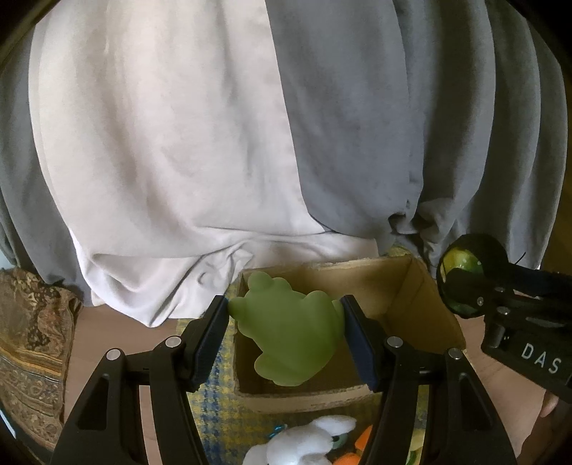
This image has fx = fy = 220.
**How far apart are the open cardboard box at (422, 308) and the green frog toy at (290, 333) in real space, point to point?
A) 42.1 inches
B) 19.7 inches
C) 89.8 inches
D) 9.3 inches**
D

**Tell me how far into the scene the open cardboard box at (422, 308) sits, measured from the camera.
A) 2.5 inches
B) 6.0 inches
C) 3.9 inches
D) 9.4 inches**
D

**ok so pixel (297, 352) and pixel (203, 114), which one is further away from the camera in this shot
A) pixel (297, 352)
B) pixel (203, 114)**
B

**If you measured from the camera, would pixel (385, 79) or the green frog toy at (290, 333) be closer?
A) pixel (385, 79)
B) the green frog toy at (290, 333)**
B

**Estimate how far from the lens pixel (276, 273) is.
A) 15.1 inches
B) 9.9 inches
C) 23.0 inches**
B

